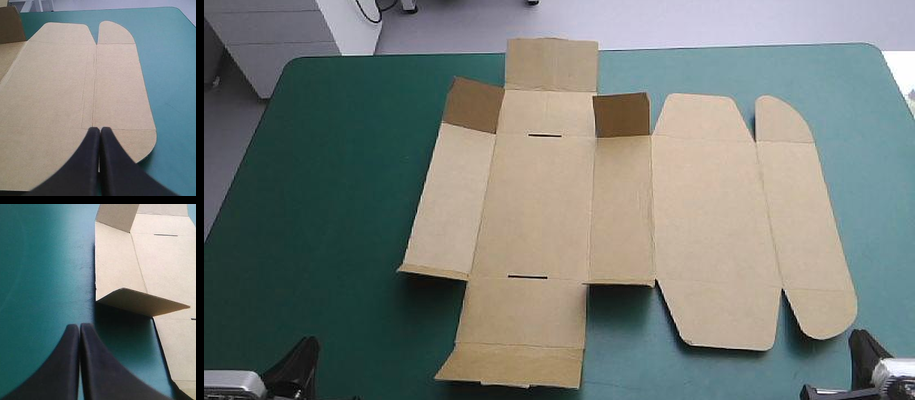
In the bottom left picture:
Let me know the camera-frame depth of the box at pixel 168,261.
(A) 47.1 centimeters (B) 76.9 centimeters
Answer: (A)
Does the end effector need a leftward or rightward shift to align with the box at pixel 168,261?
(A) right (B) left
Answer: (A)
